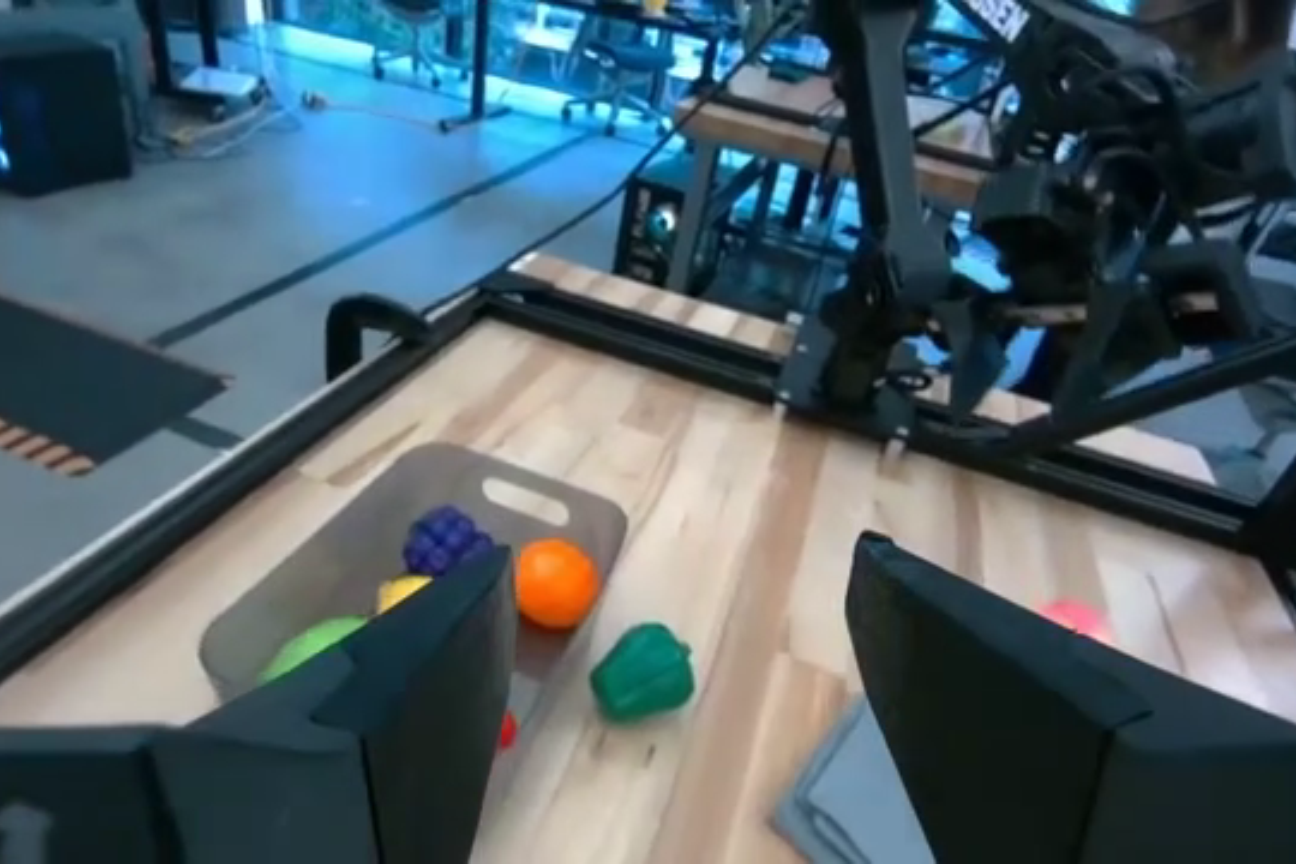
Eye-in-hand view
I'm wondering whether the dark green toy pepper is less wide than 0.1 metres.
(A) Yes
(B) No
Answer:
A
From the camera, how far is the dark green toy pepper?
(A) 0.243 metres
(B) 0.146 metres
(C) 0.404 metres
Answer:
C
